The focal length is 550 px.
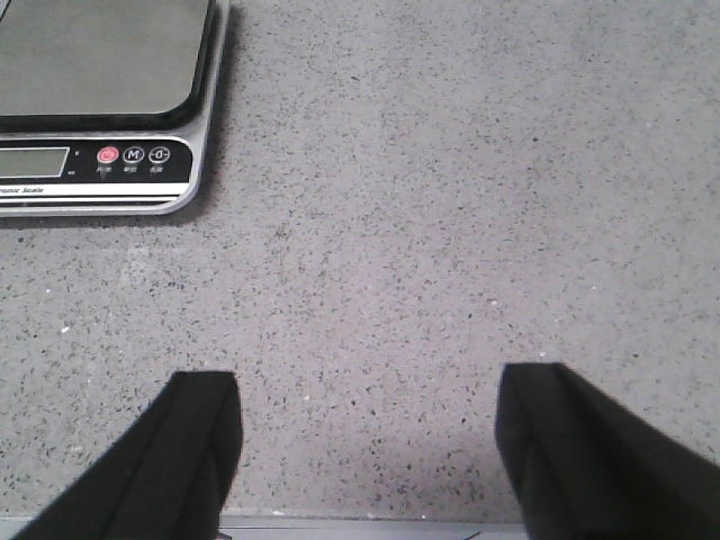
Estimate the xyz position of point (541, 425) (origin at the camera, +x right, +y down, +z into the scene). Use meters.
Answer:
(0.029, 0.027, 0.088)

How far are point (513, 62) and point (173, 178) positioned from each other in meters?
0.24

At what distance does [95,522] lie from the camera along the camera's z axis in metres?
0.07

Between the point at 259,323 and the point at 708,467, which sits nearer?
the point at 708,467

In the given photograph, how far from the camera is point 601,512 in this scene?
0.235ft

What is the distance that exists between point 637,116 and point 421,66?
5.72 inches

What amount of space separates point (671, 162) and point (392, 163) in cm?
17.0

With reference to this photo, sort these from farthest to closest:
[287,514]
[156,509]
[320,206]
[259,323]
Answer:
1. [320,206]
2. [259,323]
3. [287,514]
4. [156,509]

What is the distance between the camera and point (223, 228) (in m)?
0.32

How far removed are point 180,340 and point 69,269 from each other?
80mm

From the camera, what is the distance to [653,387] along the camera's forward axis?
26.7cm

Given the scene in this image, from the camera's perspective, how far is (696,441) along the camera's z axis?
253 millimetres

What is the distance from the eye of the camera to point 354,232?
1.037 ft

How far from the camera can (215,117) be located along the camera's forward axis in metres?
0.36

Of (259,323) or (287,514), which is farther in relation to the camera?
(259,323)

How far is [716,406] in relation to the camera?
262mm

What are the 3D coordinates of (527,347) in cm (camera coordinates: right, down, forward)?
(8.6, 4.5, 27.9)

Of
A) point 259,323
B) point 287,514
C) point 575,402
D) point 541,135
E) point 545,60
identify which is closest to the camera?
point 575,402

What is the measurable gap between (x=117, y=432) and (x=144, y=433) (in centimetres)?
19.8

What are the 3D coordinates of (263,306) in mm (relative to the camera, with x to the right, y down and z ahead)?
(-49, 26, 292)

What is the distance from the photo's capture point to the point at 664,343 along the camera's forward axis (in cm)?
27.9

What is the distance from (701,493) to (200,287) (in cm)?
26.3

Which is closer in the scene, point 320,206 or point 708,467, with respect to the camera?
point 708,467
